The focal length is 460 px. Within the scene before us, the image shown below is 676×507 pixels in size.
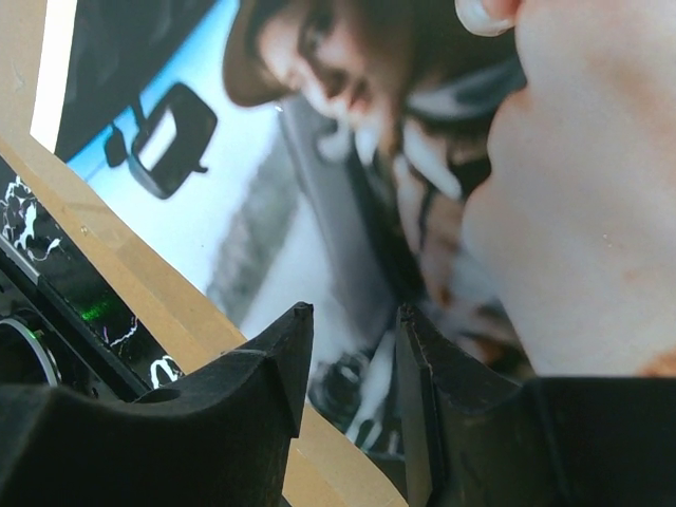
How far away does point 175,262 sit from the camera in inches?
8.21

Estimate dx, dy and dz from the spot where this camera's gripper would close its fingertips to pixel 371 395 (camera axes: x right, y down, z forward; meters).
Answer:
(0.008, 0.033, 0.019)

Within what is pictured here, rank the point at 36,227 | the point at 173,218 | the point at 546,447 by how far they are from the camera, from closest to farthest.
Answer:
the point at 546,447 → the point at 173,218 → the point at 36,227

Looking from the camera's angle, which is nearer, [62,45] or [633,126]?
[633,126]

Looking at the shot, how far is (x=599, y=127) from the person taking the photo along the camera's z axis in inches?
4.14

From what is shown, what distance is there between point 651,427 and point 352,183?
0.12m

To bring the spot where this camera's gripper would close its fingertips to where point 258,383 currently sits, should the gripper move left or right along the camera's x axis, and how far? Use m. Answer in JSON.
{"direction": "left", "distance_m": 0.019}

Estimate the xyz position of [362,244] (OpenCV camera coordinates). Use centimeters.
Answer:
(0.9, -0.3, 15.2)

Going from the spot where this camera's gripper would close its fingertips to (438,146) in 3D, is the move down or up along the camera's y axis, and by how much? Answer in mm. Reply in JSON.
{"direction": "up", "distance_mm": 50}

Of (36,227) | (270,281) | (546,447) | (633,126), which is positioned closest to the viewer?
(546,447)

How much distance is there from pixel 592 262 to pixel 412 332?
0.05 m

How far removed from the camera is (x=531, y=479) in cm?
3.8

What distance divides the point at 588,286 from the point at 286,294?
106 mm

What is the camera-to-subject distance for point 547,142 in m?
0.11

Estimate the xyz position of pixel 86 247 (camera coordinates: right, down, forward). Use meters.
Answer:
(-0.128, -0.003, 0.245)

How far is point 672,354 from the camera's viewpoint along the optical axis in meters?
0.11

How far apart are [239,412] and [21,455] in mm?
41

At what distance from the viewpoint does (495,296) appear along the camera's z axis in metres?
0.13

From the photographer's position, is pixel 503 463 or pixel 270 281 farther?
pixel 270 281

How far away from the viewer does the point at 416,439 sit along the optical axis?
0.10 m

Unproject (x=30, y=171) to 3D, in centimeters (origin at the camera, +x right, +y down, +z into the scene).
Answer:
(-16.1, -4.3, 25.3)

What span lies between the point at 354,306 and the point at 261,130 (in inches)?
2.74

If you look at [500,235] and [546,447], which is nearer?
[546,447]

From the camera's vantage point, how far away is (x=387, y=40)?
0.422 ft

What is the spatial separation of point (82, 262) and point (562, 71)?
252 mm

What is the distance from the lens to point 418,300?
14.6 centimetres

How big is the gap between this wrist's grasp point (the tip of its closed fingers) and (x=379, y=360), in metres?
0.03
